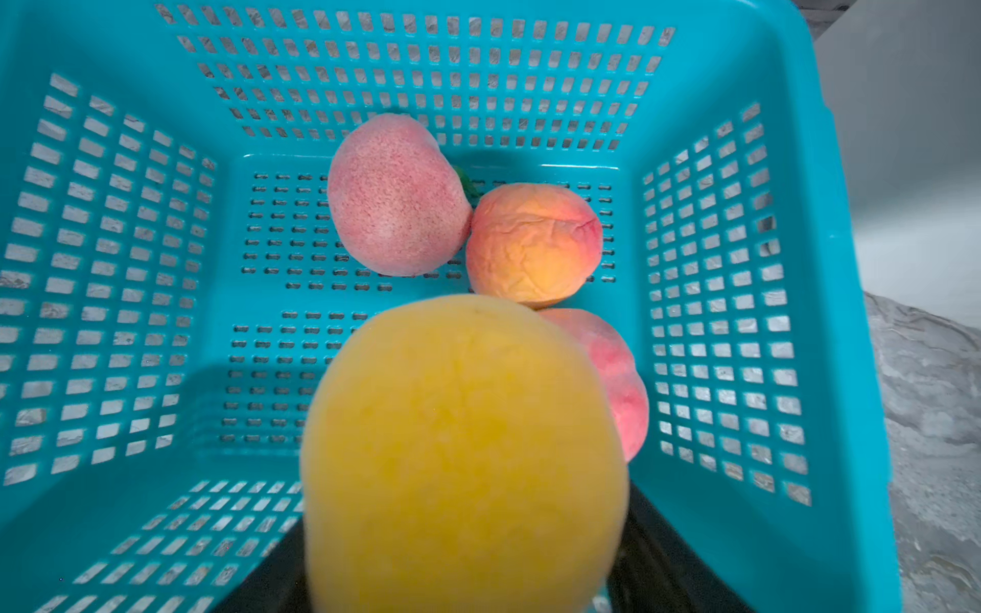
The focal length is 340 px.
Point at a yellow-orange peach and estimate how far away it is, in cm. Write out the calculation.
Pixel: (536, 239)
Opposite edges: (472, 232), (600, 257)
Apparent size = sqrt((600 - 472)**2 + (257 - 232)**2) = 130 px
True size ~ 6.7 cm
Distance = focal length * true size / apparent size = 340 * 6.7 / 130 = 17.5 cm
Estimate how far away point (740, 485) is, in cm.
15.8
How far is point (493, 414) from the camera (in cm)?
6.5
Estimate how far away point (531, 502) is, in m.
0.06
